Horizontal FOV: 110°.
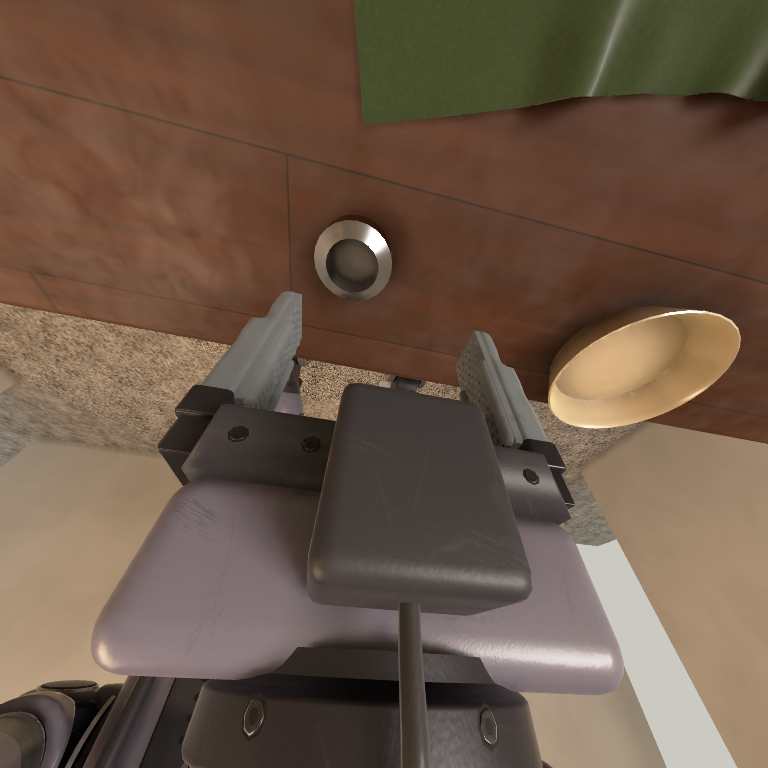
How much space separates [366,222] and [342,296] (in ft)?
0.190

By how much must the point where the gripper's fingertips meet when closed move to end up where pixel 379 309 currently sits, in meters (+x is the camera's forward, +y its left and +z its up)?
(0.096, 0.005, 0.041)

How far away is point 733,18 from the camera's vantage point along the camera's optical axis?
13.3 cm

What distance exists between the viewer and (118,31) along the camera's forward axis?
5.69 inches

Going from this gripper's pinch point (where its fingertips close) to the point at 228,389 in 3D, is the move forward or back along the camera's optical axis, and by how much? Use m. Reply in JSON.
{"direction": "back", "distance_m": 0.069}

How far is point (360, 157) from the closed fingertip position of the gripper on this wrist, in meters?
0.123

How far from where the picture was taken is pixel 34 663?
117.8 centimetres

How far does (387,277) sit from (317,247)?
56 mm

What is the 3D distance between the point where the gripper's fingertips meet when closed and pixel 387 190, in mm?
111

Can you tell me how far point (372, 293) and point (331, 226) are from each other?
0.056m

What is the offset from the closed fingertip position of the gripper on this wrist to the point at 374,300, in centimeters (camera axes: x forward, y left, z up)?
(9.0, 1.0, 4.7)

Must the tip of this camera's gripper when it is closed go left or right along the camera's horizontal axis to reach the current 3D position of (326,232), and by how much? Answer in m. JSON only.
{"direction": "left", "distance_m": 0.042}

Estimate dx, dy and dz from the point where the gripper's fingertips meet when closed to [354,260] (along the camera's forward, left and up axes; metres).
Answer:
(0.061, 0.025, 0.070)

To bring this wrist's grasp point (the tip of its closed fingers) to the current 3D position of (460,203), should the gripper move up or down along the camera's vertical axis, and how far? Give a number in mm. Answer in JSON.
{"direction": "up", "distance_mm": 100}

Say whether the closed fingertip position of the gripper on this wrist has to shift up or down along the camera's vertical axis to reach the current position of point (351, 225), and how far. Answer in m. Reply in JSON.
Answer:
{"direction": "up", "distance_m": 0.081}

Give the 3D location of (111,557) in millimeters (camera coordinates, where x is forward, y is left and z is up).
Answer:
(1472, 1491, -949)

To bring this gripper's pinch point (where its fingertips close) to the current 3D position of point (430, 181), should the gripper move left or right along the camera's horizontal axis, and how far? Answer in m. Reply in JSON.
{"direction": "right", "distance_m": 0.031}

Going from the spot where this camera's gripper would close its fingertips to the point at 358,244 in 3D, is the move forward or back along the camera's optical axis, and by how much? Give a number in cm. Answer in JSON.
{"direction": "forward", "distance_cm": 5.2}

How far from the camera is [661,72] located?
0.146m

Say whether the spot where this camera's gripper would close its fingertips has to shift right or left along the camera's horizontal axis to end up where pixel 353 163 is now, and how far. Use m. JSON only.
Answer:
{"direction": "left", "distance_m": 0.021}
